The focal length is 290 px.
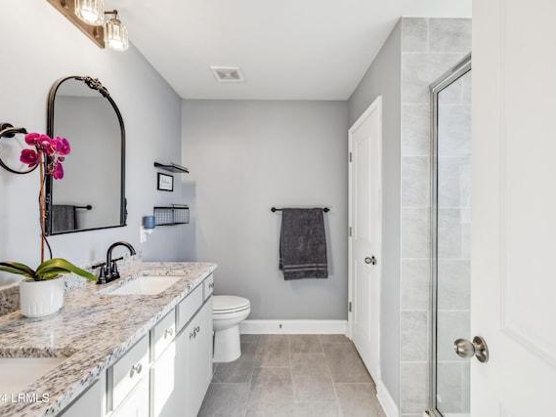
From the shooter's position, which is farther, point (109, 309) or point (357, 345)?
point (357, 345)

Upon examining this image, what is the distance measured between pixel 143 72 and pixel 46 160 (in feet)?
4.17

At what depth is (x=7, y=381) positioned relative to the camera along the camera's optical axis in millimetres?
838

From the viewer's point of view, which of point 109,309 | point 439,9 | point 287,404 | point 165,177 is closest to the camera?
point 109,309

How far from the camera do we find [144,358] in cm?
111

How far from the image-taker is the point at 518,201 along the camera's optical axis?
0.61m

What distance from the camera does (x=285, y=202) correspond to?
9.77ft

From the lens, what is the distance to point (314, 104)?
2974mm

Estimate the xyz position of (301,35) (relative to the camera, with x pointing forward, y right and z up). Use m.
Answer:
(1.89, 0.15, 1.12)

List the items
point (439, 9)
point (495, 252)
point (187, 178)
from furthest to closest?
point (187, 178)
point (439, 9)
point (495, 252)

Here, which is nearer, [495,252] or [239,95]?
[495,252]

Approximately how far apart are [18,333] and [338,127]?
277 centimetres

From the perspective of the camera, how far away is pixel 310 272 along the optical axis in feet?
9.50

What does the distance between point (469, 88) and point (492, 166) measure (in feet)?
3.36

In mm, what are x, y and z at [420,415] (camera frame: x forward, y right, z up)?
(1664, 821, -1188)

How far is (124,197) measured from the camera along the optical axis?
1.92m

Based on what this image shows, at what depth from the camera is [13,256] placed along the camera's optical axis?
3.82 feet

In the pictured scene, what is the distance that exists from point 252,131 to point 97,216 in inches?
68.5

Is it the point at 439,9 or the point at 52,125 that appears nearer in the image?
the point at 52,125

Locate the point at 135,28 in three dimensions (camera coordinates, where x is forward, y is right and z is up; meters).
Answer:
(1.85, -0.89, 1.12)

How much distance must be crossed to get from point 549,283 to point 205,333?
1792mm

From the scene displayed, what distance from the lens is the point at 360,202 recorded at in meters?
2.52

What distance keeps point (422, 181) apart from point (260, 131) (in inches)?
69.3
